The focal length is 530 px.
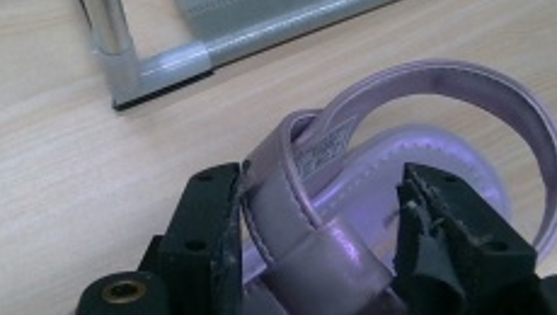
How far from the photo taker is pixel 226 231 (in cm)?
8.3

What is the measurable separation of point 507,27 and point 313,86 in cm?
8.3

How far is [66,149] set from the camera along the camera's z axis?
178 mm

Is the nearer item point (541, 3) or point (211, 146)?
point (211, 146)

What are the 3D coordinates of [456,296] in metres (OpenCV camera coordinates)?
(0.027, 0.021, 0.079)

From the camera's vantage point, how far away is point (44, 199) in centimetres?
17.0

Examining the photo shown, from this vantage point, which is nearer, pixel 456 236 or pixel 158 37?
pixel 456 236

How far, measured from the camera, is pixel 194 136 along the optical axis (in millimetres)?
182

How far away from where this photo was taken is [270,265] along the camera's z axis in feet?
0.34

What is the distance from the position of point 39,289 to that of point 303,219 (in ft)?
0.32

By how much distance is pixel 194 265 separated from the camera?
73 millimetres

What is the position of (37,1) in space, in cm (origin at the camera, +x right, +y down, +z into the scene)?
(-9.3, -6.0, 20.4)

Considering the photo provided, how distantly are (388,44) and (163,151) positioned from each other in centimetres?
9.4

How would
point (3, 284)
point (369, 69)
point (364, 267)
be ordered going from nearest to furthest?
point (364, 267)
point (3, 284)
point (369, 69)

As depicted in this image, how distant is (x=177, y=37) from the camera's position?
19.9 centimetres

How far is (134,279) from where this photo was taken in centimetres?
7.1

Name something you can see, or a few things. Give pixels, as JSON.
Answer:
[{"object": "lilac sandal", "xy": [388, 212]}]

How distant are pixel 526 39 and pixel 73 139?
0.17 m
